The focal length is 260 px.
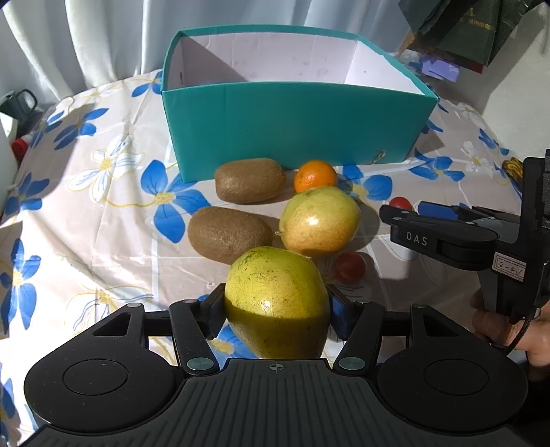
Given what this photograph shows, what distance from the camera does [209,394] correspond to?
0.048 m

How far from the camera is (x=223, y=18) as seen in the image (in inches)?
14.44

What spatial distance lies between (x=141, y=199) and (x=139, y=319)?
7.57 inches

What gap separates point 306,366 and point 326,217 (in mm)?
134

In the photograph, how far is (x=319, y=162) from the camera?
0.232 meters

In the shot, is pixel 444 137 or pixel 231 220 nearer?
pixel 231 220

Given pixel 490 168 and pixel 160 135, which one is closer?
pixel 160 135

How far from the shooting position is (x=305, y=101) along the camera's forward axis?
0.198m

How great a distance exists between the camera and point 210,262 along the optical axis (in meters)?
0.213

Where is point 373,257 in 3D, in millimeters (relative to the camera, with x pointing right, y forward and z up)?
(94, 230, -29)

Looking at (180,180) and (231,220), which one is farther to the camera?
(180,180)

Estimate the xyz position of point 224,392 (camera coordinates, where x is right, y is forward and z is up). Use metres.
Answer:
(-0.012, 0.050, -0.038)

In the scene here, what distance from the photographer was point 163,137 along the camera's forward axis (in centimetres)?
29.0

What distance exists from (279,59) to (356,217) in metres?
0.300

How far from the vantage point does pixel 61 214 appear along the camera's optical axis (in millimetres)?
218

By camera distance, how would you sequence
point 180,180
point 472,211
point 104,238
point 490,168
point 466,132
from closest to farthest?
point 472,211 → point 104,238 → point 180,180 → point 490,168 → point 466,132

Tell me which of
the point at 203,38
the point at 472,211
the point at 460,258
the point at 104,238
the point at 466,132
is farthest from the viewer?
the point at 466,132

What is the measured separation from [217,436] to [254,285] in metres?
0.077

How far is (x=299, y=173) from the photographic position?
23.6 cm

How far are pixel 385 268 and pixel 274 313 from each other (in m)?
0.159

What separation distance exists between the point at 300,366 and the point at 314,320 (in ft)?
0.158

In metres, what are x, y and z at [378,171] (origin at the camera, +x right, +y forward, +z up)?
(0.126, 0.291, 0.068)

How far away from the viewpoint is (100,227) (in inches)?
8.53
